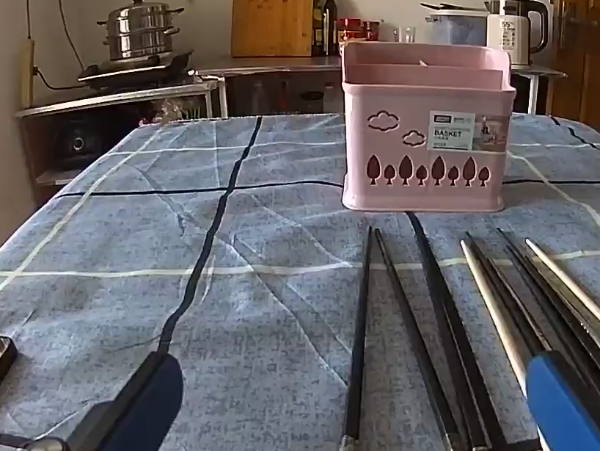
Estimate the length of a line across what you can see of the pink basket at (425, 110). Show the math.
Physical span ~ 13.6 cm
Edge pixels: (346, 126), (508, 129)
Apparent span = sqrt((508 - 346)**2 + (129 - 126)**2) = 162 px
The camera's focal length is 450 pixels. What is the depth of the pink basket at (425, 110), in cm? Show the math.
Distance = focal length * physical span / apparent span = 450 * 13.6 / 162 = 37.8 cm
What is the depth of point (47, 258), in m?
0.304
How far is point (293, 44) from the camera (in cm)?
155.8
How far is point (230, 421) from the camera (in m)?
0.182
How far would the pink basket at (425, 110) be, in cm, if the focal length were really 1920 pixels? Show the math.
Distance = focal length * physical span / apparent span = 1920 * 13.6 / 162 = 161.2 cm
